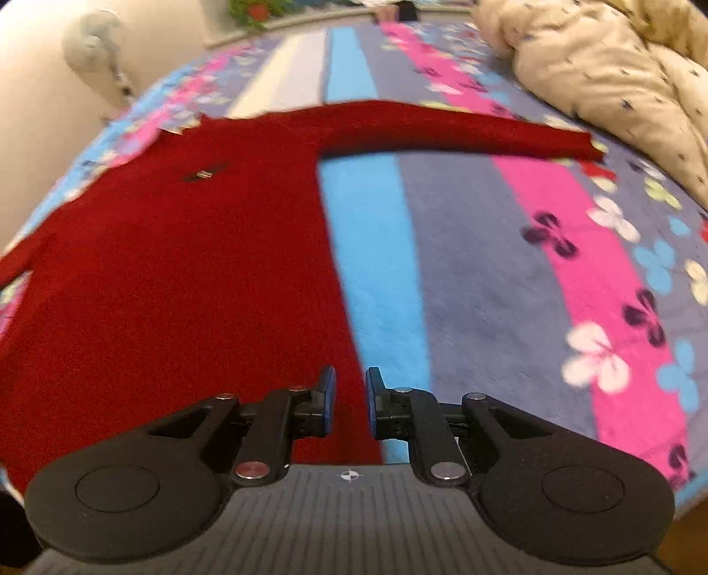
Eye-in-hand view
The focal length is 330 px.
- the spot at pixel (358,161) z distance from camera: 379mm
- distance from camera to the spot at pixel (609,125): 383mm
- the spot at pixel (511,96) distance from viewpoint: 515mm
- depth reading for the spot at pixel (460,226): 295mm
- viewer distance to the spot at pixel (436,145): 373mm
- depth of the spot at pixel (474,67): 636mm
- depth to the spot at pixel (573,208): 299mm
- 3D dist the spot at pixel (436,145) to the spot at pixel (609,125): 356mm
